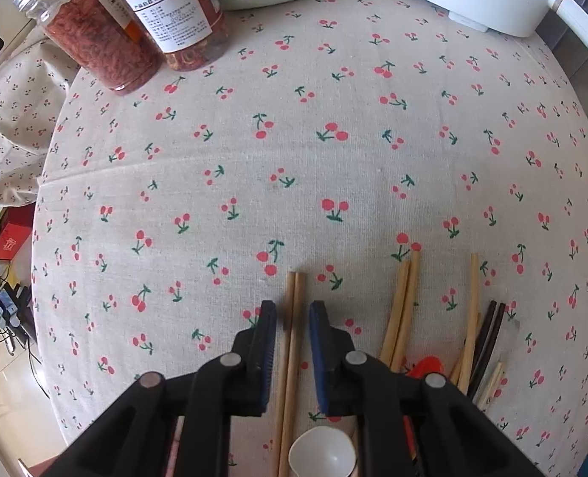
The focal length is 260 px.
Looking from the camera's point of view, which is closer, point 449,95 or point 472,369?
point 472,369

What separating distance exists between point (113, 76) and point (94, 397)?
0.249 meters

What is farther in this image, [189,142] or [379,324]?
[189,142]

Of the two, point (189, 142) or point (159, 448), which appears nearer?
point (159, 448)

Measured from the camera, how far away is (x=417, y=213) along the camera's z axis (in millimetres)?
124

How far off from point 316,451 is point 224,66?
252mm

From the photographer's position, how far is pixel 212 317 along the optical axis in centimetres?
12.8

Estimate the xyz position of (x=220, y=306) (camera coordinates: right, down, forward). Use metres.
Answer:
(-0.038, 0.035, 0.129)

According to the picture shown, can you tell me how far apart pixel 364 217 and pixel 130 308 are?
0.480 feet

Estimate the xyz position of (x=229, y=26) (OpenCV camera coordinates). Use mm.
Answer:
(-53, -177, 159)

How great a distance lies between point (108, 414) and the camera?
0.149ft

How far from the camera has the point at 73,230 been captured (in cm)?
14.8

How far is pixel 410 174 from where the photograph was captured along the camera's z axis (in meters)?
0.128

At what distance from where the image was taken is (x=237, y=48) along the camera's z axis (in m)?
0.153

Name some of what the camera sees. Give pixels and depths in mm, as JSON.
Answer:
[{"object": "cherry-print desk", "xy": [303, 168], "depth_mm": 134}, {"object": "white plastic spoon", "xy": [320, 461], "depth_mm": 107}]

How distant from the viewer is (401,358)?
0.112 m

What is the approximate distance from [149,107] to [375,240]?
0.179 meters

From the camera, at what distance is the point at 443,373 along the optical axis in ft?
0.358
